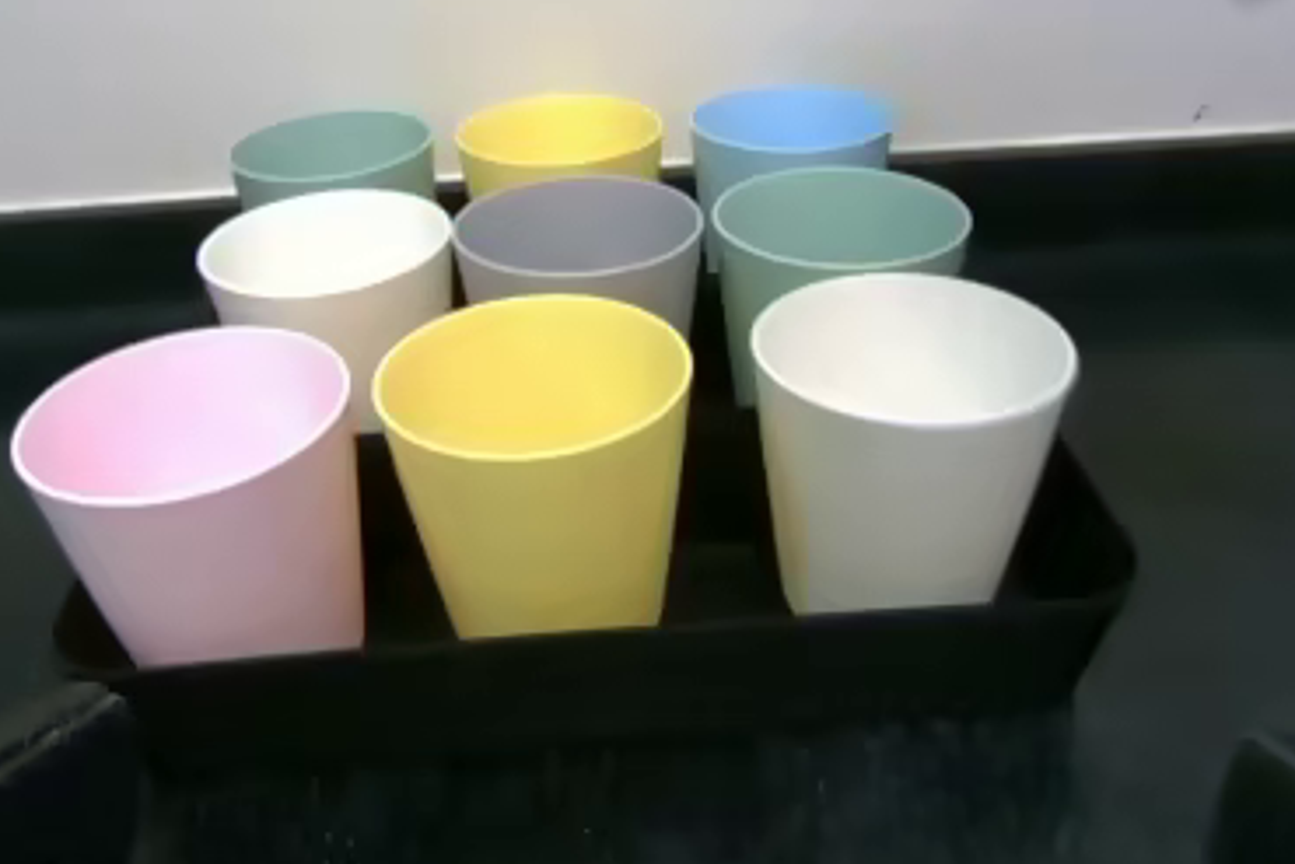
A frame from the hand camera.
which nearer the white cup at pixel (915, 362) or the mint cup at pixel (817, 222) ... The white cup.
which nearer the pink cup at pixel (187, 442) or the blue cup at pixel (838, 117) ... The pink cup.
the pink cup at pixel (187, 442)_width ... 7 cm.
